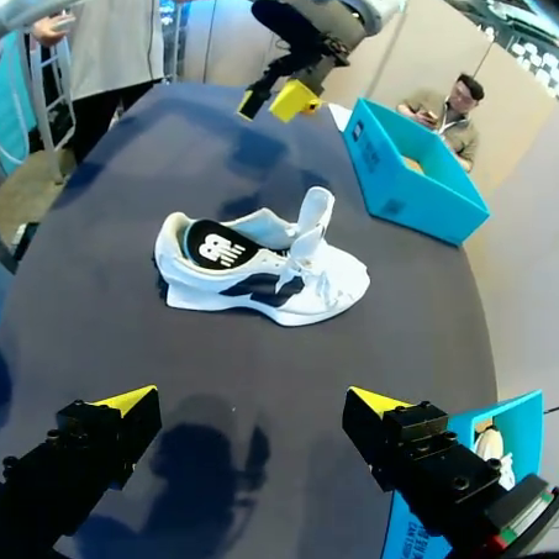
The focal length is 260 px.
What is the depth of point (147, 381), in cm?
29.0
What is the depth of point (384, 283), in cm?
41.4
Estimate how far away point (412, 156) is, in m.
0.650
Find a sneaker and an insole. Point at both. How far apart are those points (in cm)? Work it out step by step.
Sneaker: pixel (260, 267), depth ~ 27.1 cm
Insole: pixel (212, 247), depth ~ 28.6 cm
Difference across the image ~ 5.9 cm
Depth difference = 28.6 - 27.1 = 1.5 cm
Distance = sqrt(difference across the image**2 + depth difference**2) = sqrt(5.9**2 + 1.5**2) = 6.1 cm
